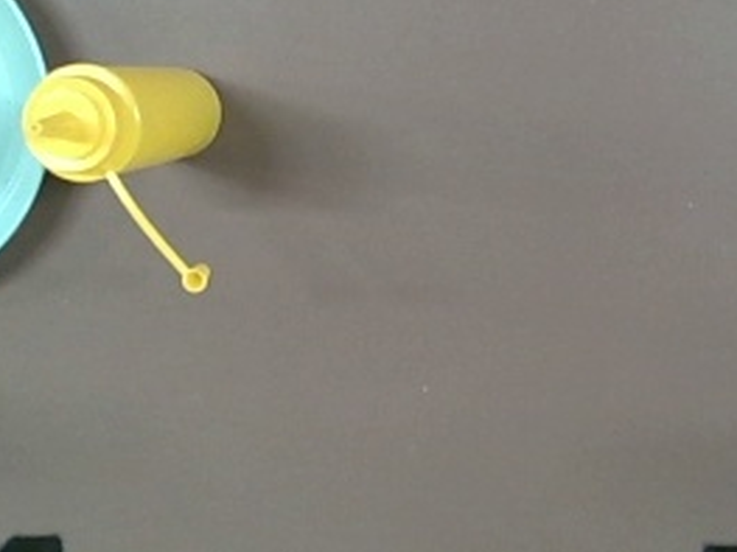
Query: Taking depth into account, what's the distance between the spot at pixel (256, 71) and the spot at pixel (466, 441)?
[a] 5.4 cm [b] 22.7 cm [c] 8.7 cm [d] 14.1 cm
Result: [b]
Query: How far away does the spot at pixel (525, 239) sit from the point where this was shot?
[a] 38.6 cm [b] 26.2 cm [c] 17.8 cm [d] 57.0 cm
Result: [d]
Query: Say the depth of the spot at pixel (587, 107).
[a] 96.9 cm [b] 55.2 cm
Result: [b]
Query: If you stretched a string from the spot at pixel (525, 502) straight to the spot at pixel (525, 239), how long would it be?
[a] 14.5 cm [b] 20.7 cm
Result: [a]
Query: Could you estimate how far the spot at pixel (88, 273) is from the camera?
[a] 127.9 cm [b] 580.0 cm [c] 60.0 cm [d] 272.3 cm
Result: [c]
Query: How far off is the spot at pixel (256, 71) from whoever took this picture?
[a] 31.8 cm [b] 56.8 cm
Result: [b]
Query: What's the depth to the spot at pixel (346, 189)?
[a] 57.5 cm [b] 95.2 cm
Result: [a]
